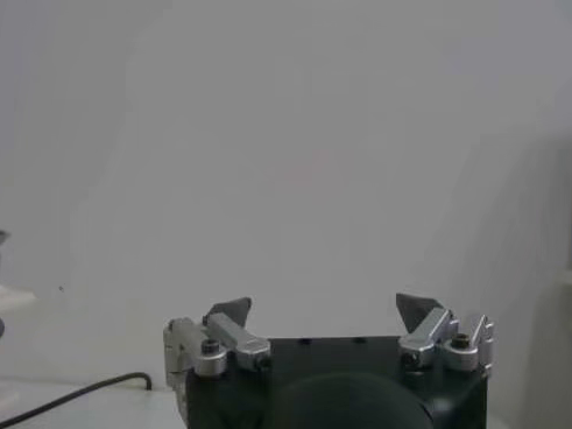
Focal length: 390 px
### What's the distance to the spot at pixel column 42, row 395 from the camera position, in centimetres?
53.6 centimetres

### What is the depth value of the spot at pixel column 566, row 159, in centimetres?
62.7 centimetres

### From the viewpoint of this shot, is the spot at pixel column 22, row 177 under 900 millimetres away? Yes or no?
Yes

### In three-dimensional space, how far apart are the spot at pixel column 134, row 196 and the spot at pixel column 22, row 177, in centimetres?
16.2 centimetres

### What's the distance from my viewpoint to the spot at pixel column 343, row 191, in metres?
0.609 metres

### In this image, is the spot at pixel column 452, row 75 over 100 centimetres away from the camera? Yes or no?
No

